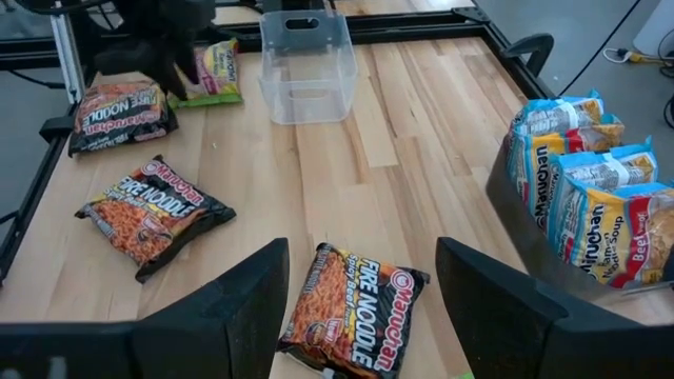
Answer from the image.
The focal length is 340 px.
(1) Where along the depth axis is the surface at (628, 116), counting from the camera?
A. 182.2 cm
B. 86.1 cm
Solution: A
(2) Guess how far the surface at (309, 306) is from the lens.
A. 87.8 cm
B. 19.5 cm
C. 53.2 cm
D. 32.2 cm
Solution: D
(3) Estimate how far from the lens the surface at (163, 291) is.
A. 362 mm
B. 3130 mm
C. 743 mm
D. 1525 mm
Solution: A
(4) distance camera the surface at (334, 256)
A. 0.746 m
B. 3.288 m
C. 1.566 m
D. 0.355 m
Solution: D
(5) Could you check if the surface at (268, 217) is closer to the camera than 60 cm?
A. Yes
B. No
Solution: A
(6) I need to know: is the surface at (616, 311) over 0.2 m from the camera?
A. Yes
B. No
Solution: A
